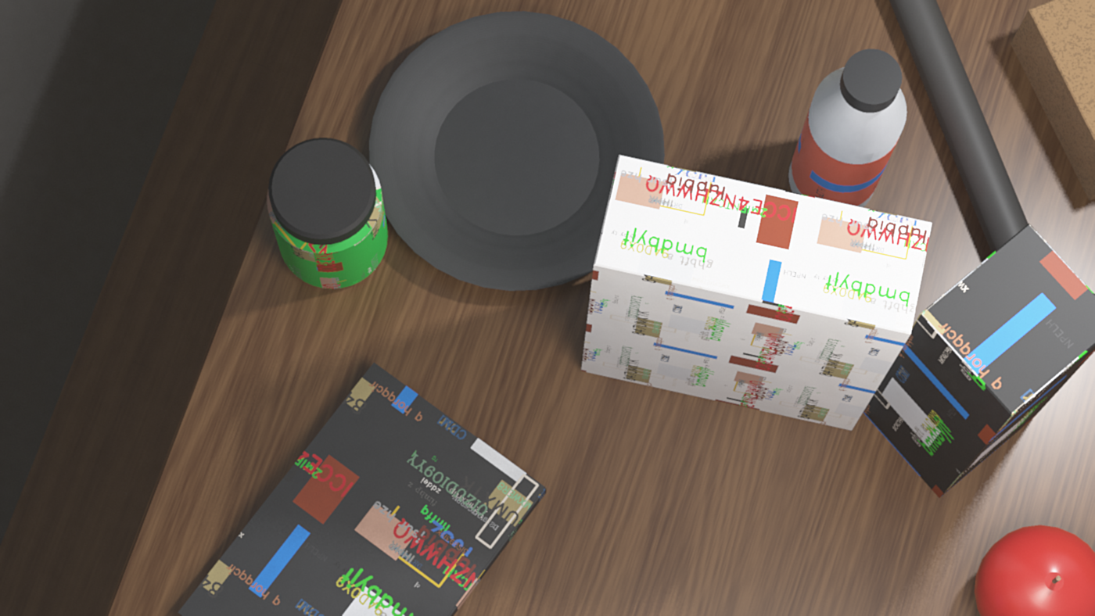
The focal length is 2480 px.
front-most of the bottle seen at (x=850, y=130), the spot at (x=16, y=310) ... The bottle seen at (x=850, y=130).
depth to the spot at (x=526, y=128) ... 141 centimeters.
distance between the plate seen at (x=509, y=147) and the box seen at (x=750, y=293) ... 28 centimeters.
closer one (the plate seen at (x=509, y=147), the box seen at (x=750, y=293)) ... The box.
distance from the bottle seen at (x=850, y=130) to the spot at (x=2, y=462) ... 87 centimeters.
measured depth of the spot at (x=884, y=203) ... 140 centimeters.
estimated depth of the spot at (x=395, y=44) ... 143 centimeters.
